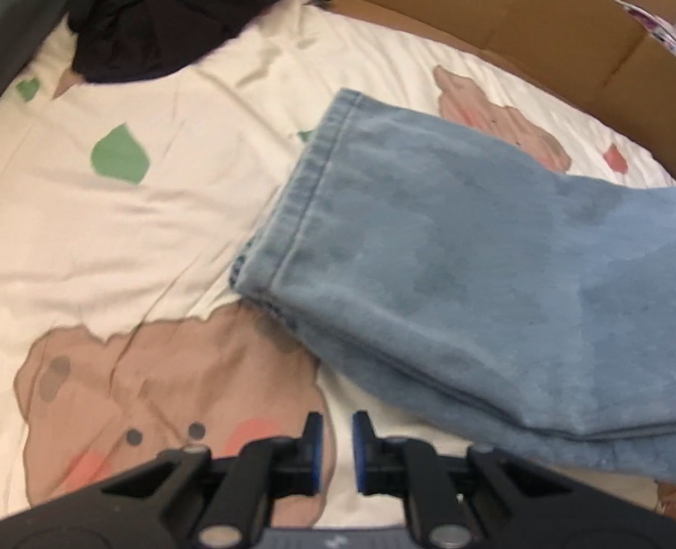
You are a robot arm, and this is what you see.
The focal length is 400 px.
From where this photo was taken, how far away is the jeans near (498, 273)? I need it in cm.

27cm

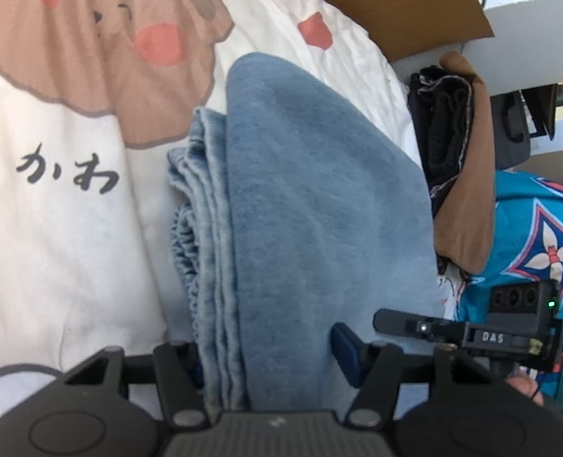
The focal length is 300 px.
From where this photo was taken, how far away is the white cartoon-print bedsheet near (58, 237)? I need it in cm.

10cm

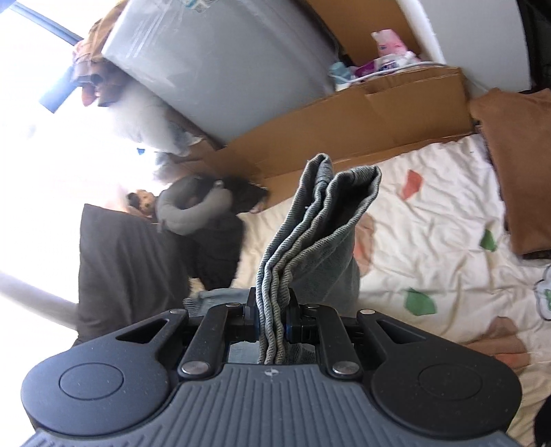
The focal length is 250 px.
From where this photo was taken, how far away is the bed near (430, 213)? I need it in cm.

49cm

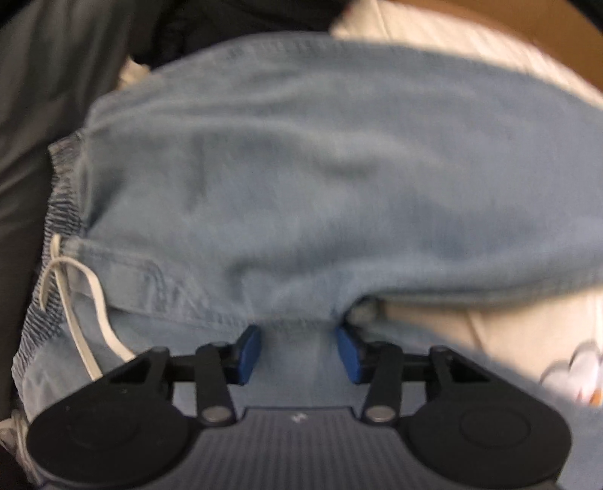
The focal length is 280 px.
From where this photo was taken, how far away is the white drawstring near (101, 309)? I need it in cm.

19cm

